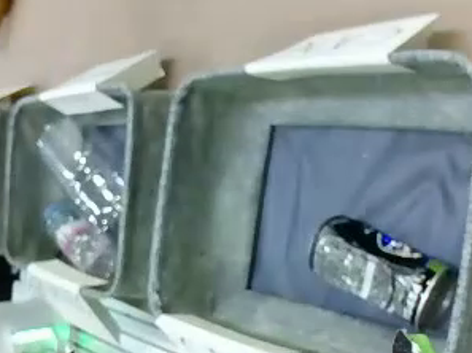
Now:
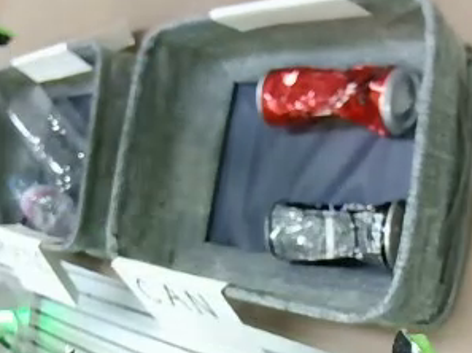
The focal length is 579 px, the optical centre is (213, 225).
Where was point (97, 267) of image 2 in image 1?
[137, 302]
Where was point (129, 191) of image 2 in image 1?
[169, 245]
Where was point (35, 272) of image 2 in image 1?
[75, 311]
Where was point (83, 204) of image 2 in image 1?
[122, 254]
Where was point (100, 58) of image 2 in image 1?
[132, 102]
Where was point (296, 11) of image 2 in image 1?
[337, 69]
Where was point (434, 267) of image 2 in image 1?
out of view
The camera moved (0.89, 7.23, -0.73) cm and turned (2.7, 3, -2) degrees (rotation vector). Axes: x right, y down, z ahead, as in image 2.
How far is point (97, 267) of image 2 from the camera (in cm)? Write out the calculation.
In image 1: (137, 302)
Lens distortion: small
With the camera's turn undone = (137, 302) rotated by (-2.7, -3, 2) degrees = (102, 327)
Shift in y = 327 − 267 = 60 px
Pixels from centre = 327 − 225 = 102 px
Depth = (focal length × move down − pixels from centre × move ahead) ÷ shift = (579 × 7.23 − 102 × (-0.73)) ÷ 60 = (4186.17 − (-74.46)) ÷ 60 = 4260.63 ÷ 60 = 71.0 cm
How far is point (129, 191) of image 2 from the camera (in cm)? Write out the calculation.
In image 1: (169, 245)
Lens distortion: small
With the camera's turn undone = (169, 245) rotated by (-2.7, -3, 2) degrees = (137, 270)
Shift in y = 270 − 191 = 79 px
Pixels from centre = 270 − 225 = 45 px
Depth = (focal length × move down − pixels from centre × move ahead) ÷ shift = (579 × 7.23 − 45 × (-0.73)) ÷ 79 = (4186.17 − (-32.85)) ÷ 79 = 4219.02 ÷ 79 = 53.4 cm
